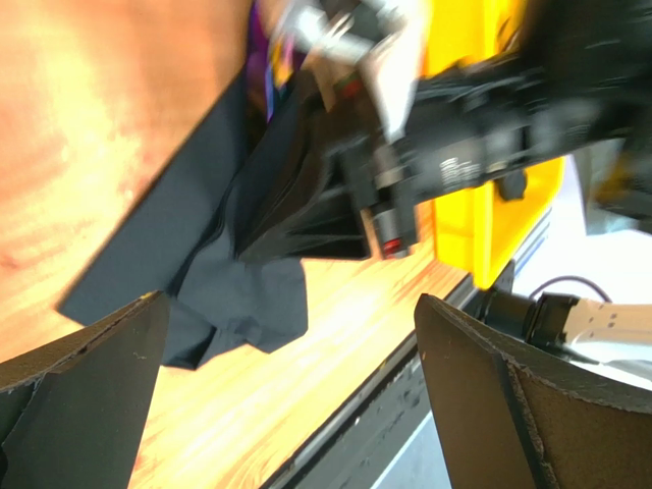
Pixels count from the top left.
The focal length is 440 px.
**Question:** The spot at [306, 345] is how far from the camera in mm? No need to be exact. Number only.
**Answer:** 358

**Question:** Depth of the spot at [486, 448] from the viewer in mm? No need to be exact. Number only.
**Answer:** 96

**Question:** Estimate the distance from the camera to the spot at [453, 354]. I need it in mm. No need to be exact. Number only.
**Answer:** 114

